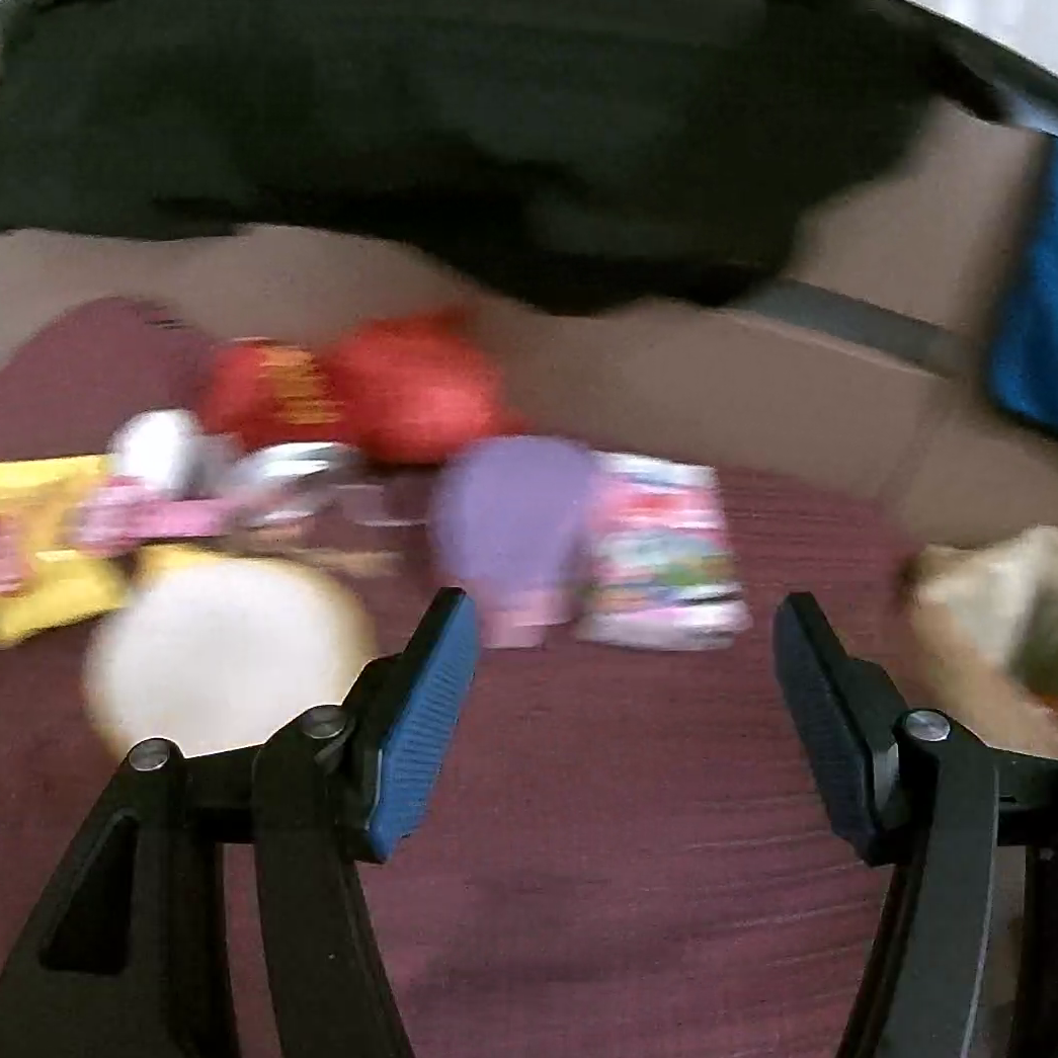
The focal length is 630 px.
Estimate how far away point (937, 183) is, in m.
0.272
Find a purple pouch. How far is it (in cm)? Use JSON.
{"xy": [507, 534], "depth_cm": 26.4}
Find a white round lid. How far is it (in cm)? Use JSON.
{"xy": [217, 663], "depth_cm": 18.6}
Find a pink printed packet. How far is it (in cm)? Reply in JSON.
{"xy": [668, 555], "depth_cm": 28.0}
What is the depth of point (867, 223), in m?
0.290
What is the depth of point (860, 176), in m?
0.220
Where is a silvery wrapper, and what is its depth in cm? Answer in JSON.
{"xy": [287, 475], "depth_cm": 23.8}
